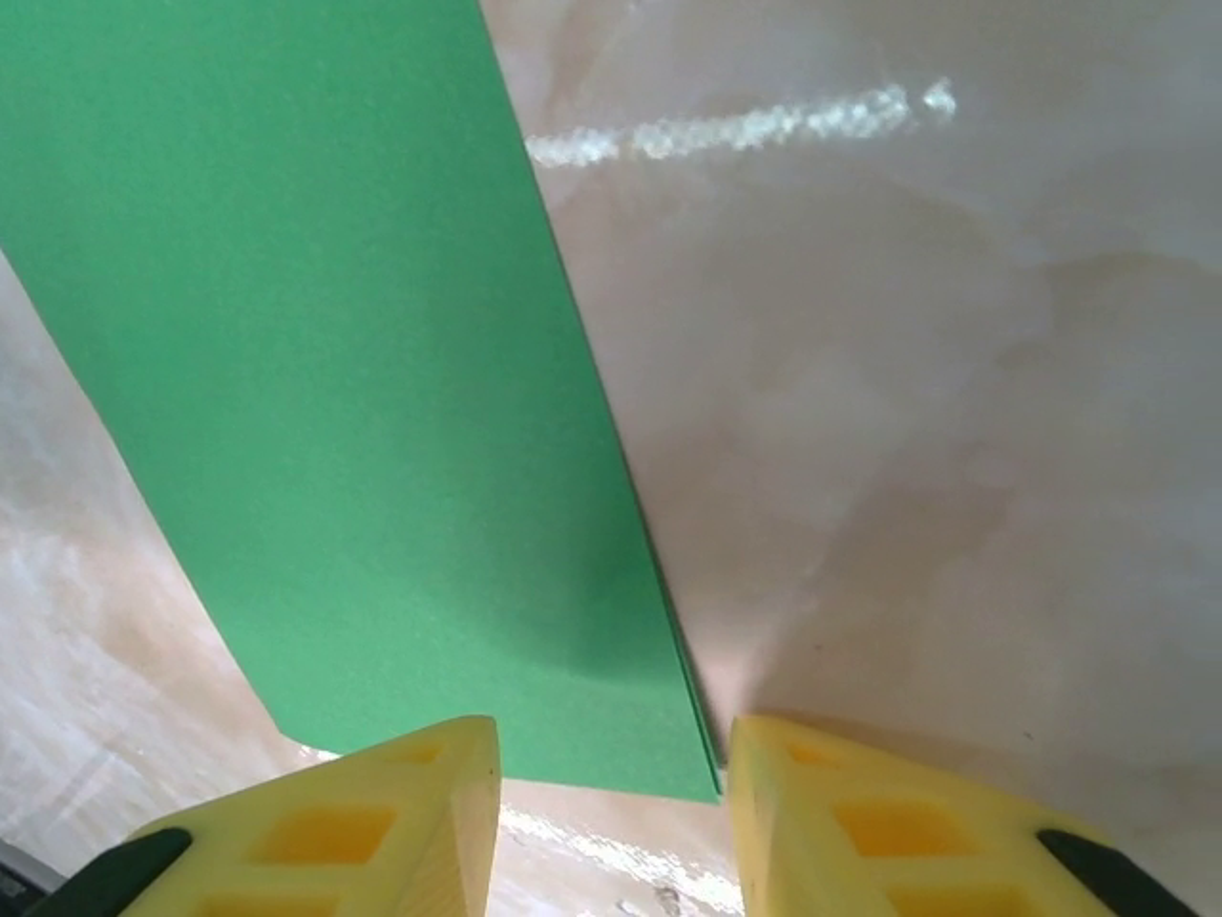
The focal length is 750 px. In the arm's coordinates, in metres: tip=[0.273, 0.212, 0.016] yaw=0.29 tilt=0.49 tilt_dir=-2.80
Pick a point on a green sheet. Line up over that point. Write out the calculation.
Green sheet: pixel (277, 237)
Where the gripper would land: (644, 709)
Gap right in the picture ≈ -0.050 m
Gap up in the picture ≈ 0.057 m
Picture right, in the arm's axes = (cos(yaw), sin(yaw)) = (cos(0.29), sin(0.29)) = (0.958, 0.286)
Picture up, in the arm's axes = (-sin(yaw), cos(yaw)) = (-0.286, 0.958)
Move = gap right · picture right + gap up · picture up = -0.050 · (0.958, 0.286) + 0.057 · (-0.286, 0.958) = (-0.064, 0.040) m
Goal = tip + move = (0.273, 0.212) + (-0.064, 0.040) = (0.209, 0.252) m
Distance to move = √((-0.064)² + 0.040²) = 0.075 m
Already lined up (within 0.02 m)? 0.075 ≥ 0.02, so no
